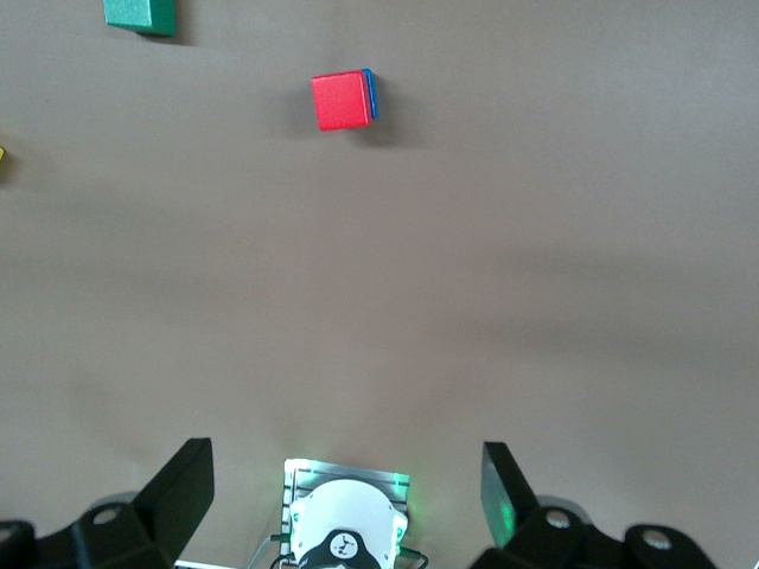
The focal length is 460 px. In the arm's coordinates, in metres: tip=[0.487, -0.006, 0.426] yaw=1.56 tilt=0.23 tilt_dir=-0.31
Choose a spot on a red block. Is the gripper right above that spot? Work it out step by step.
Red block: pixel (340, 94)
Going straight down, the gripper lands at: (392, 221)
Offset right in the picture ≈ -0.047 m
Offset up in the picture ≈ 0.142 m
Picture right, in the arm's axes = (cos(yaw), sin(yaw)) = (cos(1.56), sin(1.56)) = (0.011, 1.000)
Picture up, in the arm's axes = (-sin(yaw), cos(yaw)) = (-1.000, 0.011)
Move = offset right × picture right + offset up × picture up = -0.047 × (0.011, 1.000) + 0.142 × (-1.000, 0.011) = (-0.143, -0.045) m
Goal = tip + move = (0.487, -0.006) + (-0.143, -0.045) = (0.344, -0.051) m
Distance to move = √((-0.143)² + (-0.045)²) = 0.150 m
Lined up (within 0.02 m)? 0.150 ≥ 0.02, so no
